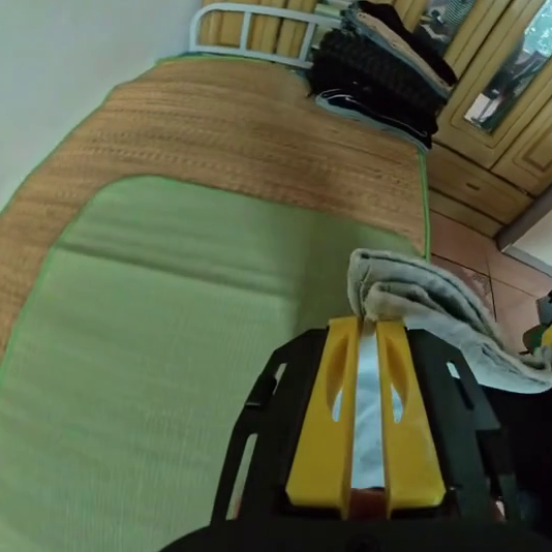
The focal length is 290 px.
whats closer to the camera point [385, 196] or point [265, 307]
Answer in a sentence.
Between point [385, 196] and point [265, 307], the one that comes first in depth is point [265, 307].
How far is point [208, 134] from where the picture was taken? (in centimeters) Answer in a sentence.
Point [208, 134] sits 74.2cm from the camera.
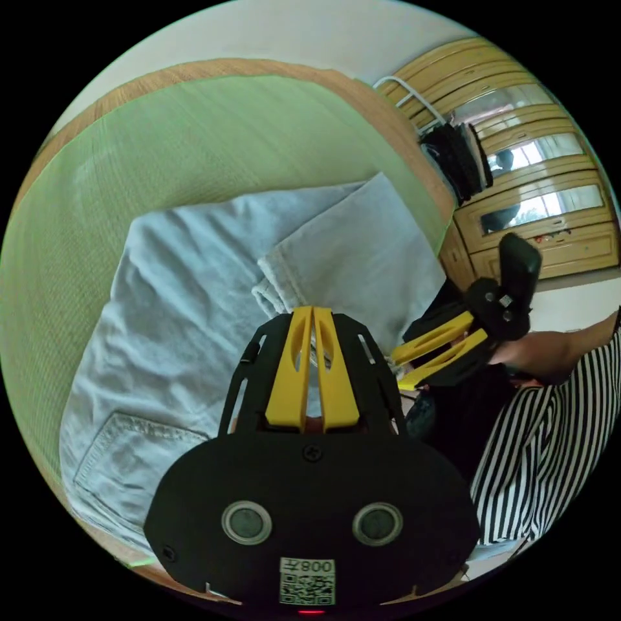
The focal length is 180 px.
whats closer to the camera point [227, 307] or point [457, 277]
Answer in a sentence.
Between point [227, 307] and point [457, 277], the one that comes first in depth is point [227, 307].
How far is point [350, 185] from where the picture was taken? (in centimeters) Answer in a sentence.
Point [350, 185] sits 32.2cm from the camera.
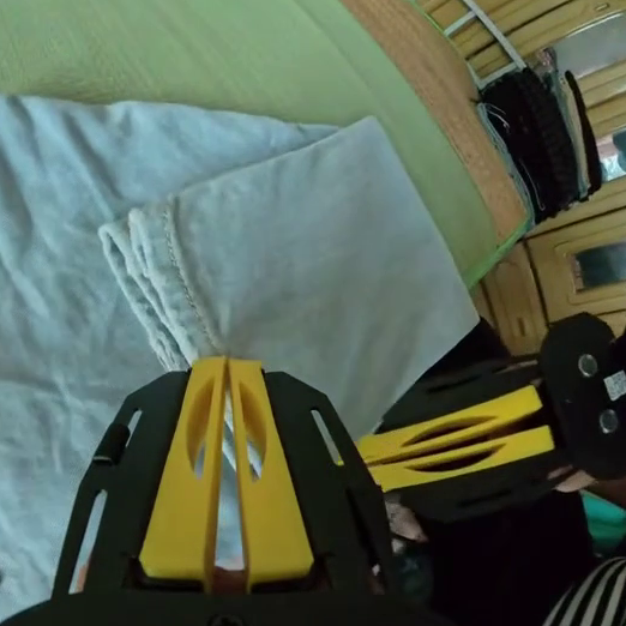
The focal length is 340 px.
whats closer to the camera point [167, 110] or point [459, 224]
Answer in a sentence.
Between point [167, 110] and point [459, 224], the one that comes first in depth is point [167, 110].
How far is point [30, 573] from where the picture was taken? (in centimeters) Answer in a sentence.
Point [30, 573] sits 11.6cm from the camera.
